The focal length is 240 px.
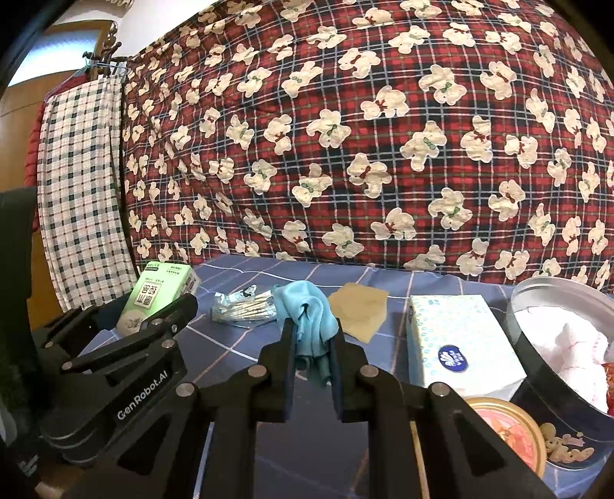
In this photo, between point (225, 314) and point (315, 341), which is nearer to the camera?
point (315, 341)

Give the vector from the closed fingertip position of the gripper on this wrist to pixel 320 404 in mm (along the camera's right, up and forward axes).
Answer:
(8, -84, 49)

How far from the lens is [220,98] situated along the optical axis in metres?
0.392

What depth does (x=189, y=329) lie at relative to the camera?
286 mm

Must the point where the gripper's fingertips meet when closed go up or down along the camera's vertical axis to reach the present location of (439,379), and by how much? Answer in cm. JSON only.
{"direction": "down", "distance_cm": 4.3}

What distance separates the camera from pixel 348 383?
0.074 metres

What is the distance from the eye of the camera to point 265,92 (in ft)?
1.155

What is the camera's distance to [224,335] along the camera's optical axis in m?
0.276

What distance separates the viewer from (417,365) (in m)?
0.161

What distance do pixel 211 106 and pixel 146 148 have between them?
378 mm

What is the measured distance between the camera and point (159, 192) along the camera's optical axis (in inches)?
24.32

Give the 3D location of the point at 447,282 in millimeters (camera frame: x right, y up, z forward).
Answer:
(234, -30, 351)

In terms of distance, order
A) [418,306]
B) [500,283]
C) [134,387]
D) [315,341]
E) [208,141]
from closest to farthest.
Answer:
[134,387], [315,341], [418,306], [500,283], [208,141]

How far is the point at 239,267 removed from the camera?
0.490 m

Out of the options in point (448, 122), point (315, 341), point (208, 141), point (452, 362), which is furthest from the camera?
point (208, 141)

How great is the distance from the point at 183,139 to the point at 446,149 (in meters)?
0.570

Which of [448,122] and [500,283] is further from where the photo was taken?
[500,283]

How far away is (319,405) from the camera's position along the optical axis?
6.97 inches

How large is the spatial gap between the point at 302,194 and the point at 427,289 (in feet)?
0.890

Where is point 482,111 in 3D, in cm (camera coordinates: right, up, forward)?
(26.9, 23.7, 23.2)

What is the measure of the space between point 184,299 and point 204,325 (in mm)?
173

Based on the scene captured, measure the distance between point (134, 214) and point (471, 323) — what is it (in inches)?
38.00

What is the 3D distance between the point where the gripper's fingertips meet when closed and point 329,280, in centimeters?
27.3

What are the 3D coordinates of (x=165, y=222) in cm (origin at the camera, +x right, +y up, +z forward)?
(-46.7, 13.5, 65.1)

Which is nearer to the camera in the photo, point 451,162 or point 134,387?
point 134,387

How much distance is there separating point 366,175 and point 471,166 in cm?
17.8

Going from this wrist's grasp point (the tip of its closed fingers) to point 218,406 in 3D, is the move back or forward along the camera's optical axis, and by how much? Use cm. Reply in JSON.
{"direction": "back", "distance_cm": 6.5}
